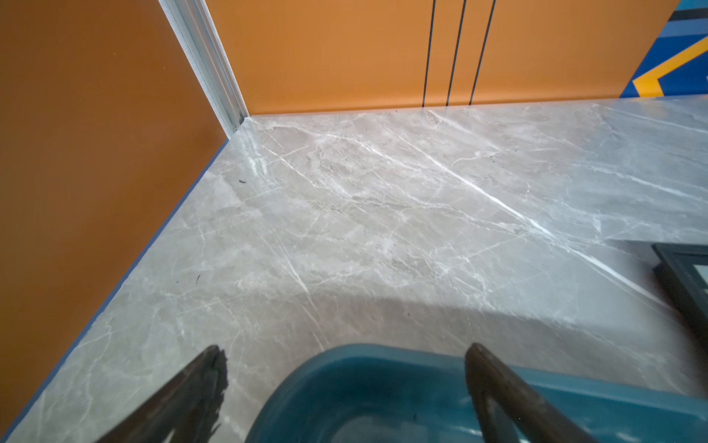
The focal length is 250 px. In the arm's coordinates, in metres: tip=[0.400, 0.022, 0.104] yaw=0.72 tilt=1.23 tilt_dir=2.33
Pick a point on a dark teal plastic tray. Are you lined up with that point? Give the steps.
Dark teal plastic tray: pixel (365, 392)
Spot straight below the gripper: (352, 387)
Gap right in the picture ≈ 0.006 m
Gap up in the picture ≈ 0.002 m
Picture right, in the arm's axes = (cos(yaw), sin(yaw)) = (cos(0.72), sin(0.72)) = (0.752, 0.659)
Picture up, in the arm's axes = (-sin(yaw), cos(yaw)) = (-0.659, 0.752)
Move = gap right × picture right + gap up × picture up = 0.006 × (0.752, 0.659) + 0.002 × (-0.659, 0.752) = (0.003, 0.005) m
New position = tip + move = (0.400, 0.022) + (0.003, 0.005) = (0.403, 0.027) m
Distance to move = √(0.003² + 0.005²) = 0.006 m
Lined up (within 0.02 m)? 0.006 < 0.02, so yes
